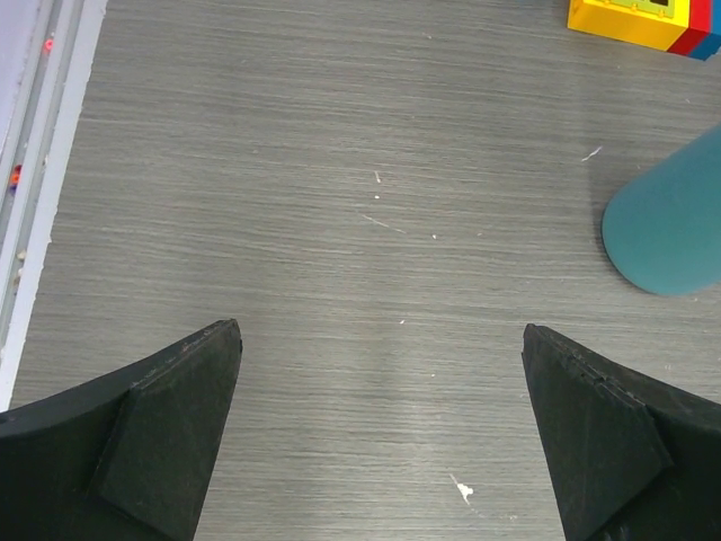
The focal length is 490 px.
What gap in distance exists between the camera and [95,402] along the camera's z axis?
8.5cm

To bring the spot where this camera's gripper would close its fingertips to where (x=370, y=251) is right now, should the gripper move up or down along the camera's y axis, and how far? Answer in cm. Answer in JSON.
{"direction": "up", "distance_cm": 3.3}

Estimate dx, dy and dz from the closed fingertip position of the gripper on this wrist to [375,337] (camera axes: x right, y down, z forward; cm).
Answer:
(0.6, 3.1, 21.4)

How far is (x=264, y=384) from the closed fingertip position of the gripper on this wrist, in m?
0.227

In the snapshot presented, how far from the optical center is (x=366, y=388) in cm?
35.5

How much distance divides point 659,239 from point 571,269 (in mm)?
73

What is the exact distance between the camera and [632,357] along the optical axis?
0.364 meters

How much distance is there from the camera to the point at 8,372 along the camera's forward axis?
356mm

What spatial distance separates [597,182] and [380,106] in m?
0.195

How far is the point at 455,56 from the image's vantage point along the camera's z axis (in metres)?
0.425

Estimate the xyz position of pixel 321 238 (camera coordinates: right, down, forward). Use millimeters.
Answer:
(-29, -25, 381)

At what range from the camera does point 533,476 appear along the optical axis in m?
0.342

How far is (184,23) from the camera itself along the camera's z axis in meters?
0.425

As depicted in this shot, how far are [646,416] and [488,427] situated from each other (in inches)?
11.48

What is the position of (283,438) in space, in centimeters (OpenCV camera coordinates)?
(-5.4, 11.9, 34.5)

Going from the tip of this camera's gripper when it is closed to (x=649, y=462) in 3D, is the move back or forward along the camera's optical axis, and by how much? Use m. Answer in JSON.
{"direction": "back", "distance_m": 0.074}

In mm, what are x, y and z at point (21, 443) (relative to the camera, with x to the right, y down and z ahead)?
(-43, 22, 63)

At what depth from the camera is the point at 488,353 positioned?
1.189 feet

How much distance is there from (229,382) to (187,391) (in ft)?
0.104

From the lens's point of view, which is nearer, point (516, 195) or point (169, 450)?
point (169, 450)

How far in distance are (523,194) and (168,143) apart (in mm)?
290

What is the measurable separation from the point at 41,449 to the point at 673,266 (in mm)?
368

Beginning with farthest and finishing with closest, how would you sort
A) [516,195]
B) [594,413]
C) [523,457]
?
[516,195], [523,457], [594,413]

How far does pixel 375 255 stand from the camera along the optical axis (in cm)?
37.9

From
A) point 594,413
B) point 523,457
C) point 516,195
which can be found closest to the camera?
point 594,413

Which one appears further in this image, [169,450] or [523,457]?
[523,457]

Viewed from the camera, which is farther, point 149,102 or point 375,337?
point 149,102
